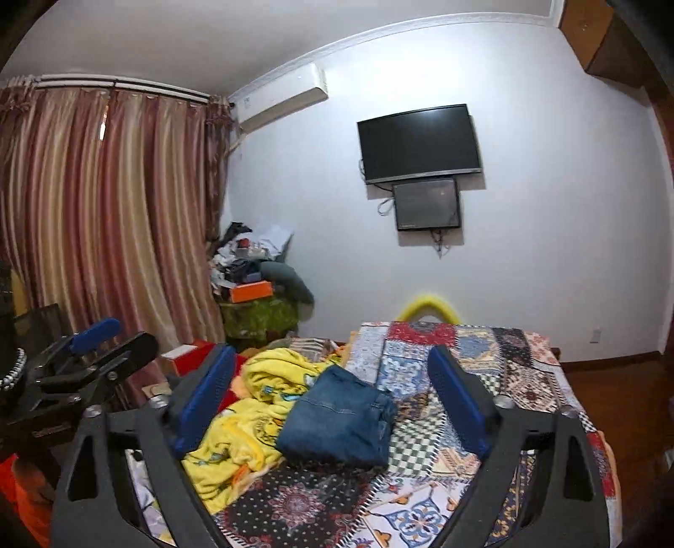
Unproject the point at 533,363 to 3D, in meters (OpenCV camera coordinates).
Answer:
(0.645, 0.269, 0.598)

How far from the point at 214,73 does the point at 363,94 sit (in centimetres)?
129.5

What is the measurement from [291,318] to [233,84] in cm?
214.9

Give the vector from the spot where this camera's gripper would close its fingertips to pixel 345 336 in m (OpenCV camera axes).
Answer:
(0.123, 0.393, 1.771)

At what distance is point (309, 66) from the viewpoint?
142.5cm

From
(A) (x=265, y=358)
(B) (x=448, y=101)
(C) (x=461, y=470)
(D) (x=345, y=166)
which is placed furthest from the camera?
(D) (x=345, y=166)

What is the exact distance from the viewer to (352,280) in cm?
178.5

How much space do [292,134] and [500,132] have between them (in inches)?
58.29

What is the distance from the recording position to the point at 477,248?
134.6 centimetres

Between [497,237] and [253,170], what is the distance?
192.4cm

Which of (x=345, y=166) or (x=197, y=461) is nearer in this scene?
(x=197, y=461)

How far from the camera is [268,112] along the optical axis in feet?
5.70

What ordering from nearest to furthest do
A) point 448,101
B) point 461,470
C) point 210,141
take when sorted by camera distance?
point 461,470 < point 448,101 < point 210,141

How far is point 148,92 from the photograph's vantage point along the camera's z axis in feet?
4.26

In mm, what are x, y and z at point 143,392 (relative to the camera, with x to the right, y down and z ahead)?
(-947, 581, 982)

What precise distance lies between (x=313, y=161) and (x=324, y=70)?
0.78 metres

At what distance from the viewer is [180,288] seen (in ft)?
5.37

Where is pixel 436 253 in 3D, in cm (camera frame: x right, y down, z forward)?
(65.4, -15.1, 147.9)

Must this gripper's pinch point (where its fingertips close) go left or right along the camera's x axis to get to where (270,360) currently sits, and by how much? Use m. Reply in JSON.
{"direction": "left", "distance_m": 0.171}

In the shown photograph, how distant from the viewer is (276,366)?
0.69 meters

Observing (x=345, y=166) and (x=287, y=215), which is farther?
(x=287, y=215)

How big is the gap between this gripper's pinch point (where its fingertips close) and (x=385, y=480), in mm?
400

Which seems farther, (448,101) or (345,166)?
(345,166)

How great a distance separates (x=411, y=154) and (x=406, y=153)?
3.2 cm

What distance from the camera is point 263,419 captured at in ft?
1.89

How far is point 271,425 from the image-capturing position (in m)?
0.55

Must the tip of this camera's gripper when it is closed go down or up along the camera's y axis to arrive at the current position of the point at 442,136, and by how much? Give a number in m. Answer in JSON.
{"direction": "up", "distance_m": 0.856}
